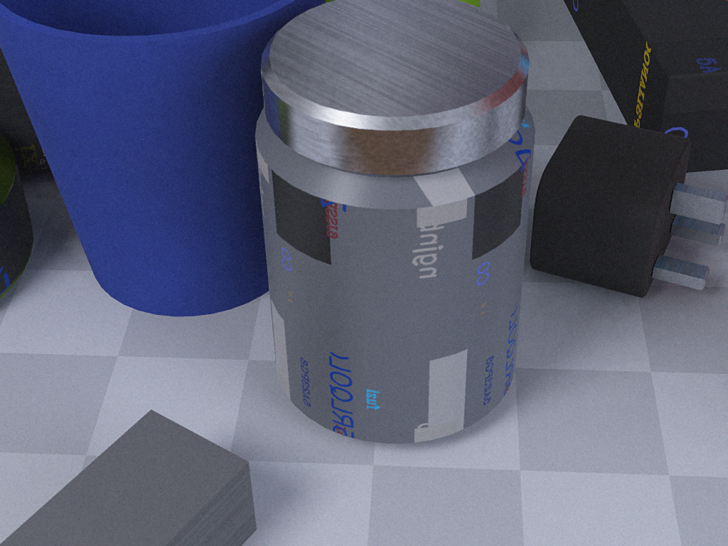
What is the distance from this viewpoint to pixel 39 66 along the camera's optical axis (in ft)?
0.950

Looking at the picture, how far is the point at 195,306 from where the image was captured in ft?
1.129

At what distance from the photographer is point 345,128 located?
9.69 inches

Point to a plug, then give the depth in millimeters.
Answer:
[621, 209], 329 millimeters

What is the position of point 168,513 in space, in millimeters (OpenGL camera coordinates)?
(-43, -52, -261)

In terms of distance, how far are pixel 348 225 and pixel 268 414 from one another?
7.8 centimetres

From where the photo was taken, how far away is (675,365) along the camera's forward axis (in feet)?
1.075

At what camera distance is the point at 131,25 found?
1.180 ft

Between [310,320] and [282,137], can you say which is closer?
[282,137]

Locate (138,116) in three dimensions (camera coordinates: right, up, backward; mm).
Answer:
(-55, 38, -292)

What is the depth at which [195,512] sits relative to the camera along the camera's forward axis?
0.856 feet

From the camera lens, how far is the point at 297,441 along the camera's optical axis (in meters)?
0.309

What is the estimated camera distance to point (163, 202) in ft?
1.028

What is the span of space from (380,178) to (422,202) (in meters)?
0.010

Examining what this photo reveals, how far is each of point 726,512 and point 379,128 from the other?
0.422ft

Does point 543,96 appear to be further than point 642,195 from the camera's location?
Yes

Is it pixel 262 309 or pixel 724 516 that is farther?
pixel 262 309
